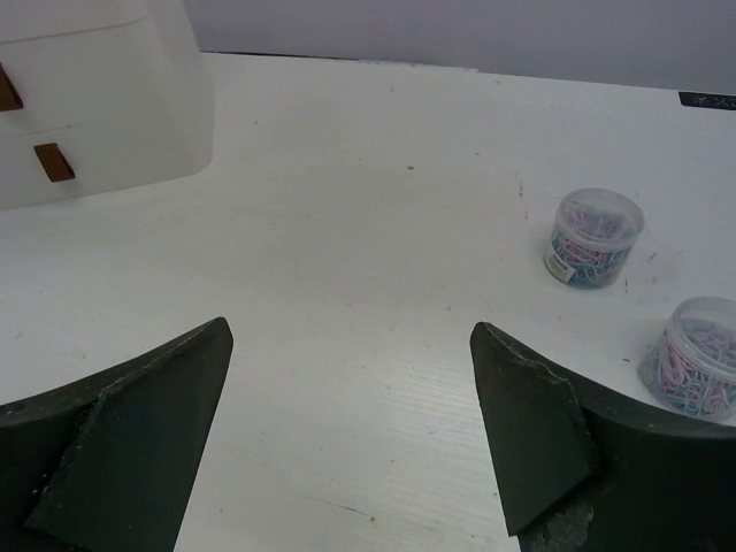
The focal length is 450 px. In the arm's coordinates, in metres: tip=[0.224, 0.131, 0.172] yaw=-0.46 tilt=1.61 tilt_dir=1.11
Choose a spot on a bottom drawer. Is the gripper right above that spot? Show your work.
Bottom drawer: at (129, 152)
Spot straight below the gripper: (380, 486)
Error right in the image ~ -0.245 m
Error up in the image ~ 0.304 m
Image right, in the arm's axes = (cos(yaw), sin(yaw)) = (cos(-0.46), sin(-0.46)) = (0.896, -0.444)
Image up, in the arm's axes = (-sin(yaw), cos(yaw)) = (0.444, 0.896)
Move = error right * image right + error up * image up = -0.245 * (0.896, -0.444) + 0.304 * (0.444, 0.896) = (-0.085, 0.381) m
New position = tip + move = (0.224, 0.131) + (-0.085, 0.381) = (0.139, 0.512) m
Distance to move = sqrt((-0.085)**2 + 0.381**2) = 0.390 m
Lined up (within 0.02 m)? 0.390 >= 0.02, so no
